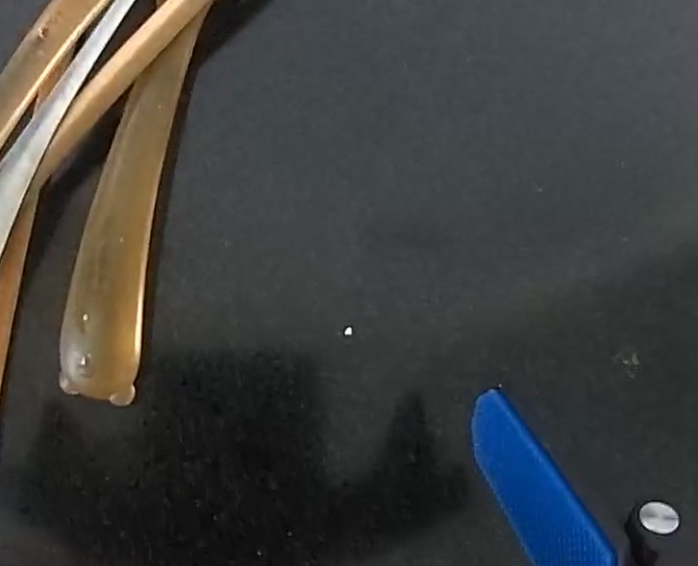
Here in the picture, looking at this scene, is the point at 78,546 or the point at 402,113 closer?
the point at 78,546

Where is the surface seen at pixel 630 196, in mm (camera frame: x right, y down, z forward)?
(98, -27, 187)

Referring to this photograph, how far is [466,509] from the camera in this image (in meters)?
0.155

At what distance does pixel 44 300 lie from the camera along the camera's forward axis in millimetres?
137

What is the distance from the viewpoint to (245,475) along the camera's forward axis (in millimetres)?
142

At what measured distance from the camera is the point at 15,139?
133mm

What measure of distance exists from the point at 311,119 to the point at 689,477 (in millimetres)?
175

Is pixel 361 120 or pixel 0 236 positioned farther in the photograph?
pixel 361 120

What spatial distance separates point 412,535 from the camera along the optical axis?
0.150 m

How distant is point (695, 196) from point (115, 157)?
20.0 cm

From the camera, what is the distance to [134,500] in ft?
0.440

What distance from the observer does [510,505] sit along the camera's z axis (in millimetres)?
111

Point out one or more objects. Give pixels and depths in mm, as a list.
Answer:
- pale spoon [21,177]: 129 mm

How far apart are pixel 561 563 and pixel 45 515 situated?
120mm

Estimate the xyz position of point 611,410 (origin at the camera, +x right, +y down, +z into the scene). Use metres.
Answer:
(0.084, 0.040, 0.171)

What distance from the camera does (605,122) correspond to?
19.1 centimetres

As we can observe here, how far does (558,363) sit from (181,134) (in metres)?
0.127
